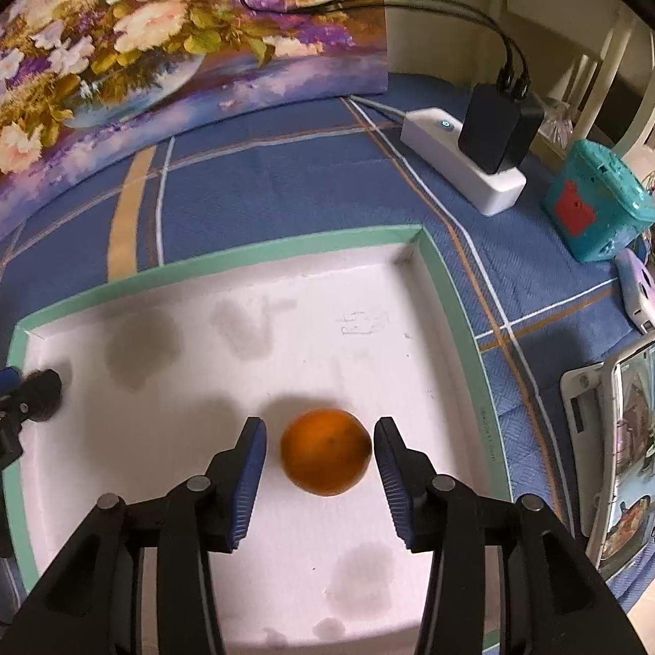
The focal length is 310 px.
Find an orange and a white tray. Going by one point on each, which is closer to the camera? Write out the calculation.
Orange: at (325, 449), depth ≈ 11.4 cm
White tray: at (334, 319), depth ≈ 16.8 cm
Depths: 11.4 < 16.8
Answer: orange
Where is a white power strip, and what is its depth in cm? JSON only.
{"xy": [432, 130], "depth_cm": 19.8}
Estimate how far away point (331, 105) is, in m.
0.258
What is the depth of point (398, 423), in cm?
14.7
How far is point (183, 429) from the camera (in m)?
0.150
